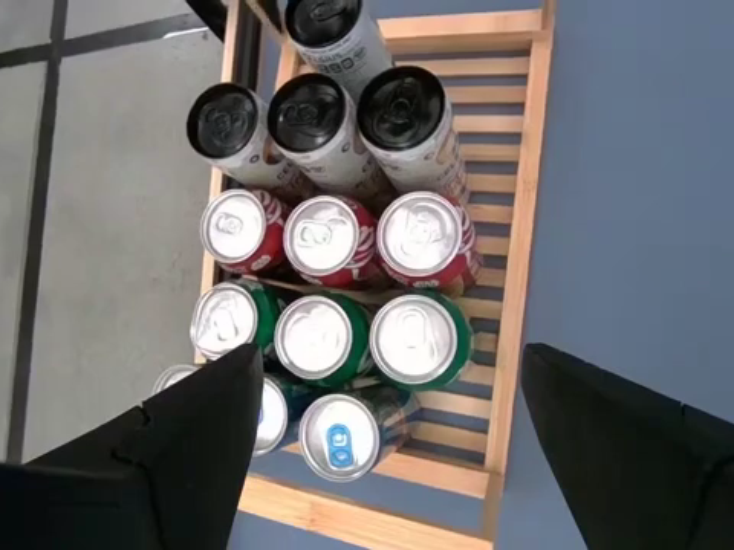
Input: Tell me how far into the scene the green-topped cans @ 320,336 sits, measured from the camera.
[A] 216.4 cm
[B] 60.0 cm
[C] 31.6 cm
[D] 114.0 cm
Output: [C] 31.6 cm
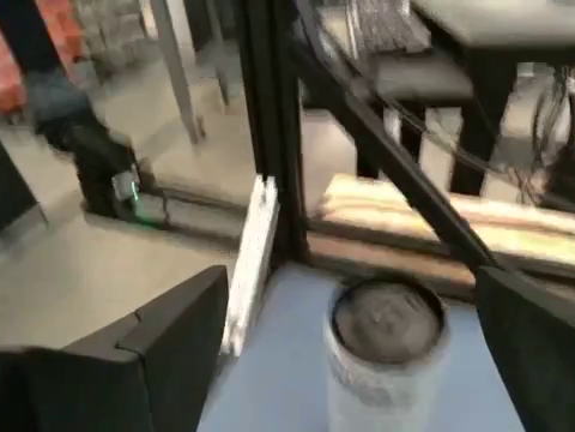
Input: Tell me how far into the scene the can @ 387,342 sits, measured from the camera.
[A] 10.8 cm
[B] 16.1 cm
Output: [B] 16.1 cm
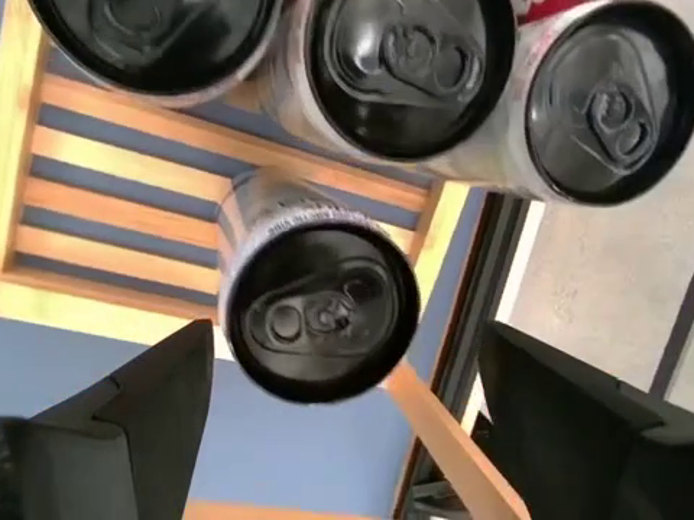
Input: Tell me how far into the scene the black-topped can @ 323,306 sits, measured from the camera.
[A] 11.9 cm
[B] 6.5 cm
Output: [A] 11.9 cm
